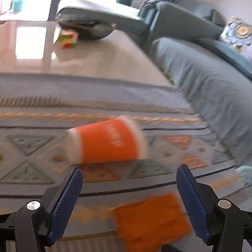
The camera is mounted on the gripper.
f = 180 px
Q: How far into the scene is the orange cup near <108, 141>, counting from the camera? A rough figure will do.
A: Roughly 0.25 m.
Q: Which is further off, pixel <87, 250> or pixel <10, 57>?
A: Pixel <10, 57>.
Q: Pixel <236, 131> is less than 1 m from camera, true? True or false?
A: True.
